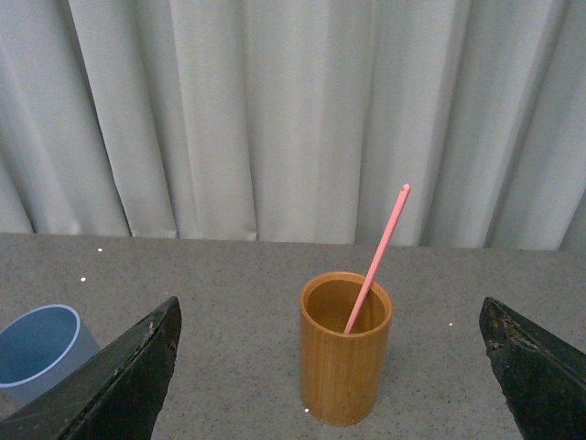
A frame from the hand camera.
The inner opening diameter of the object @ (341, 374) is 3.0 inches.
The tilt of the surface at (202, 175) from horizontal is 83 degrees.
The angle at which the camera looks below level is 30 degrees.
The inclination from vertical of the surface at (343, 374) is 0 degrees.
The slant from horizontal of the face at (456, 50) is 89 degrees.
